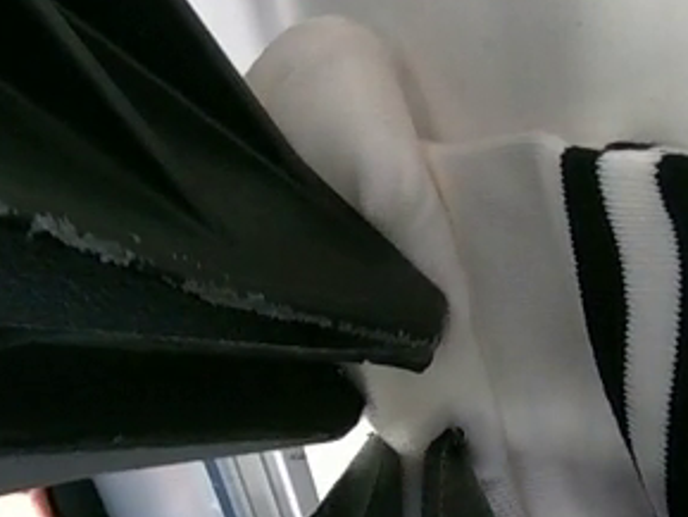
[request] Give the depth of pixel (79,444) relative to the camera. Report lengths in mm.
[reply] 103mm
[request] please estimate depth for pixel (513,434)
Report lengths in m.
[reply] 0.140m
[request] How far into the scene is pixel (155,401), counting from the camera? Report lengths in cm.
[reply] 11.1cm
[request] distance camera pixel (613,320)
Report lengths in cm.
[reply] 10.6cm
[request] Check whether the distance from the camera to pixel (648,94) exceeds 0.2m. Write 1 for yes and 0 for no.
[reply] 0
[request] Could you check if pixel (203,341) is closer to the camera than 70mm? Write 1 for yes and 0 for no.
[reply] 0
